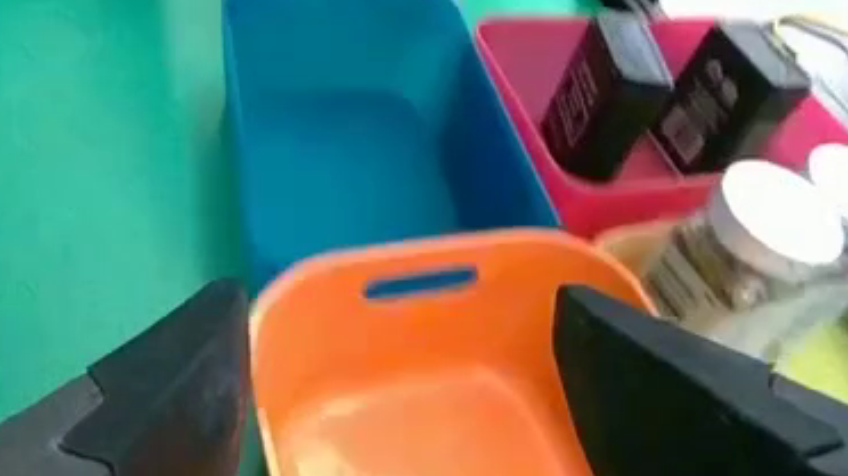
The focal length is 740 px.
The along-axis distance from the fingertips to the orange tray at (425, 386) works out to 6.6 inches.
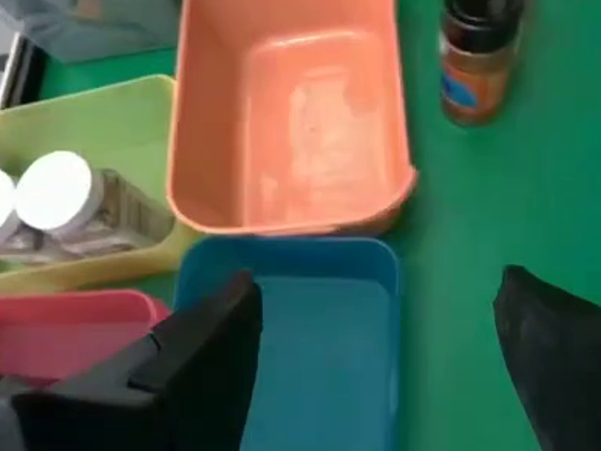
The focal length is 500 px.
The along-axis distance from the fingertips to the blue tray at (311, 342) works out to 7.3 inches.
